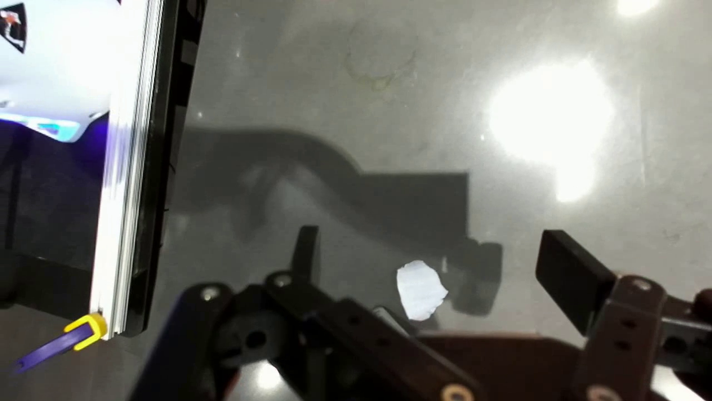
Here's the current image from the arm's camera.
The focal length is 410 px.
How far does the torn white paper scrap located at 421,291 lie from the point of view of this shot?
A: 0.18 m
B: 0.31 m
B
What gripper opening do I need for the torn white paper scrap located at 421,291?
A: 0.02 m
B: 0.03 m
B
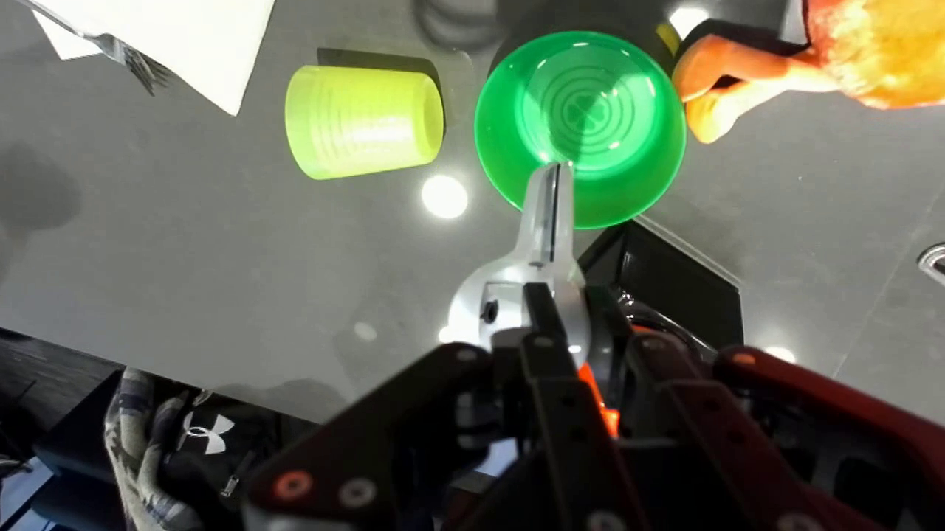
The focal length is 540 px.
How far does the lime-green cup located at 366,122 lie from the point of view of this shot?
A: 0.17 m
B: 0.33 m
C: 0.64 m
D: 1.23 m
B
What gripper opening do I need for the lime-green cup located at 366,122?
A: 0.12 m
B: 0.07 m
B
